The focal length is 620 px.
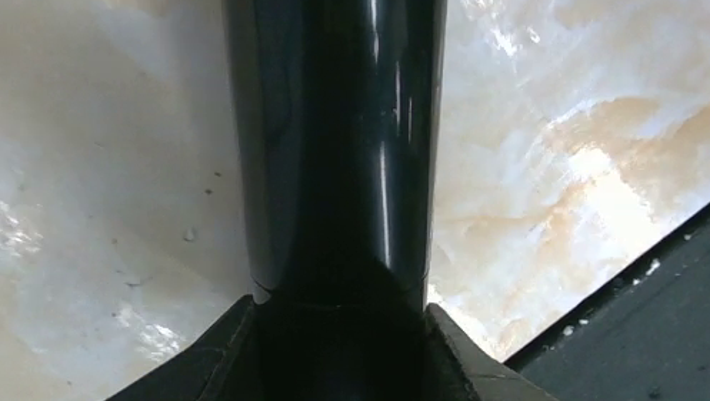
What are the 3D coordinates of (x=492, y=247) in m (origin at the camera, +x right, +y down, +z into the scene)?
(0.036, 0.013, 0.164)

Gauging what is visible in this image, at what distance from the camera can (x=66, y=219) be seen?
0.13m

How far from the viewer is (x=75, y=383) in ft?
0.49

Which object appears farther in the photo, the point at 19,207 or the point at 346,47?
the point at 19,207

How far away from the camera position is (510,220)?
16.1 cm

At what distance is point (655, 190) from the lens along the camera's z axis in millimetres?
169

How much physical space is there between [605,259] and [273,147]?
0.11 metres

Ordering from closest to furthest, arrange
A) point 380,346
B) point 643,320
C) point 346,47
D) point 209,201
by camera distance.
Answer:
point 346,47 < point 380,346 < point 209,201 < point 643,320

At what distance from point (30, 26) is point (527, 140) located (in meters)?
0.11

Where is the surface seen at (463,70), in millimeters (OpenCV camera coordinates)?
(24, -29, 142)

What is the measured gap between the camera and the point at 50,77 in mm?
122

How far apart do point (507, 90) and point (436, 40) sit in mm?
48

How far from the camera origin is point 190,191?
13.8 centimetres

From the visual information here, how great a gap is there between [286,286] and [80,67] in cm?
6.0

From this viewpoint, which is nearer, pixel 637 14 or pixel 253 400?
pixel 253 400

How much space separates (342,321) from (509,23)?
0.08 metres

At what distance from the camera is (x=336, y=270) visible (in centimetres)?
10.9

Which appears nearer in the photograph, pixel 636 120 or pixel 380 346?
pixel 380 346

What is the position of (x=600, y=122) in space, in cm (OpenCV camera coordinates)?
(6.1, -1.9, 15.6)

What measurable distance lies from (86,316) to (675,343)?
0.17 m

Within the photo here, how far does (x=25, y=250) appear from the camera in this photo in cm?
13.4

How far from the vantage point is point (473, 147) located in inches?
5.93

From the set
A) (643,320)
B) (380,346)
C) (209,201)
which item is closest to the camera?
(380,346)
